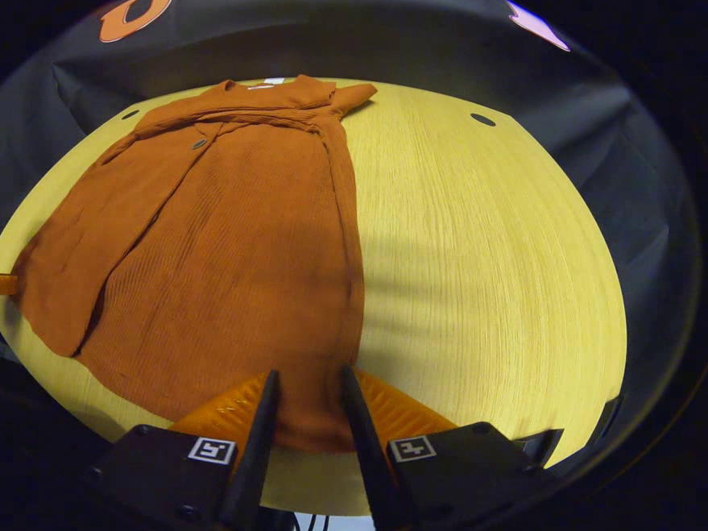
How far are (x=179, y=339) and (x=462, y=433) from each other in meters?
0.17

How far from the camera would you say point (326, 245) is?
0.19 m

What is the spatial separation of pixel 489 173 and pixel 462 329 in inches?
9.18

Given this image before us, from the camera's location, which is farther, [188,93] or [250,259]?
[188,93]

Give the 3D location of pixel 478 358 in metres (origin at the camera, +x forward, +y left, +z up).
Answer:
(0.152, -0.089, -0.071)

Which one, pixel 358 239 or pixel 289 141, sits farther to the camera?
pixel 289 141

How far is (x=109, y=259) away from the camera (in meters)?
0.15

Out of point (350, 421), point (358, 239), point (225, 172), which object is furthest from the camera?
point (225, 172)

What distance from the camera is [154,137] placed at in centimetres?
26.9

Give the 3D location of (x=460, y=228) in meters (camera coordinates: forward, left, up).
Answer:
(0.215, -0.096, 0.037)

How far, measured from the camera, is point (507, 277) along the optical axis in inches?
7.50

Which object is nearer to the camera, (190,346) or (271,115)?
(190,346)

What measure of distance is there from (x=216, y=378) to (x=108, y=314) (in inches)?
4.42

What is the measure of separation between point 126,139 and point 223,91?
226 mm

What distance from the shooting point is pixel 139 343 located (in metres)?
0.12

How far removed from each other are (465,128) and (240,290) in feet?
1.45

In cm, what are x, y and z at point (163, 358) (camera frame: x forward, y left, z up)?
(12.3, 12.0, -6.9)

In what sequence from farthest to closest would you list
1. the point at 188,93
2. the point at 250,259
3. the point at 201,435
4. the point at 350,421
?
the point at 188,93 > the point at 250,259 > the point at 350,421 > the point at 201,435

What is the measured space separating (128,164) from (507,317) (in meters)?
0.47

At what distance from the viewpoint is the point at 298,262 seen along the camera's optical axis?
0.18 m

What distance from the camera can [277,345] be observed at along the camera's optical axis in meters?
0.14

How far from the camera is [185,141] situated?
10.15 inches

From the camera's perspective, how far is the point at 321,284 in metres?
0.17
